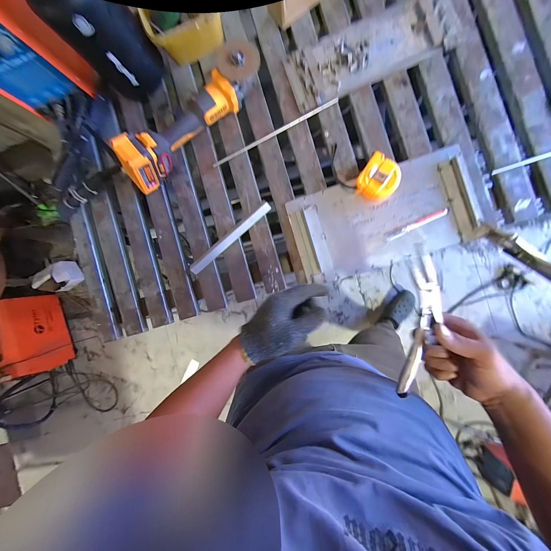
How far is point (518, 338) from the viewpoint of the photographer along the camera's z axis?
1227 mm

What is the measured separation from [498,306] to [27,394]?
280.3 cm

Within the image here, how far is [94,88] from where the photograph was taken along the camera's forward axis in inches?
22.94

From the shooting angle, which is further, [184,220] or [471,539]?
[184,220]

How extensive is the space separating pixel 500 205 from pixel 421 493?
56.0cm

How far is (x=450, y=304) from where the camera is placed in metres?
1.305

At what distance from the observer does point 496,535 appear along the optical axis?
0.198 m

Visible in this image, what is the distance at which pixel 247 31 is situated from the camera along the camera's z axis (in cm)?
57.9

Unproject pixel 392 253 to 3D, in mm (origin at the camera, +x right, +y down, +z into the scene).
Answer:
(254, -47, 530)

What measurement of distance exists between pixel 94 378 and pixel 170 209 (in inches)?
62.69

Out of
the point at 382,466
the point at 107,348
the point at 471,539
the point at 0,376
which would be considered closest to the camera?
the point at 471,539

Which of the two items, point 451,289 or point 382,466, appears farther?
point 451,289

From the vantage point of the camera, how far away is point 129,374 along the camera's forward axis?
1557mm

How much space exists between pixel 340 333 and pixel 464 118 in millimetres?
1087

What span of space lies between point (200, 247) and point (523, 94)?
2.435 ft

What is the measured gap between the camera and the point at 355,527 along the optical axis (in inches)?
8.07

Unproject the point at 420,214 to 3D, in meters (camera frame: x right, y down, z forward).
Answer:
(0.305, -0.127, 0.512)

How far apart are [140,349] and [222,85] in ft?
5.066

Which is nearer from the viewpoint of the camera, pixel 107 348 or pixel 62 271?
pixel 62 271

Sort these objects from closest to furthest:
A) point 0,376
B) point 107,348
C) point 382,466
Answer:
point 382,466 → point 0,376 → point 107,348

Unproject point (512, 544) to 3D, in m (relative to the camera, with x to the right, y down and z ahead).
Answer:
(0.188, 0.213, 0.194)

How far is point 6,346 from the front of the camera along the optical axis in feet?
4.028

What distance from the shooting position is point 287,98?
557mm
